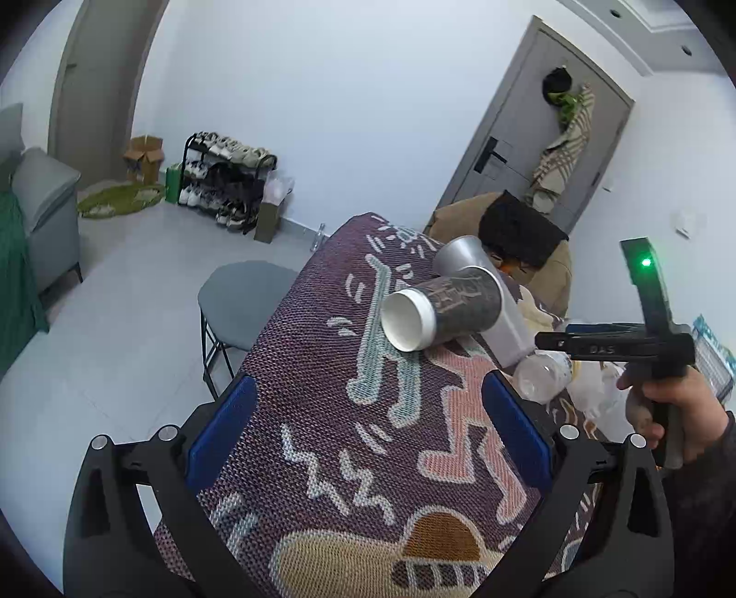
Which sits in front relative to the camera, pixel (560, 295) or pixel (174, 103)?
Pixel (560, 295)
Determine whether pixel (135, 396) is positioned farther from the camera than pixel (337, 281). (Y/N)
Y
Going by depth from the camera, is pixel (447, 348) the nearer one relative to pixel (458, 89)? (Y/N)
Y
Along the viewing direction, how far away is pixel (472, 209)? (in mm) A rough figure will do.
977 mm
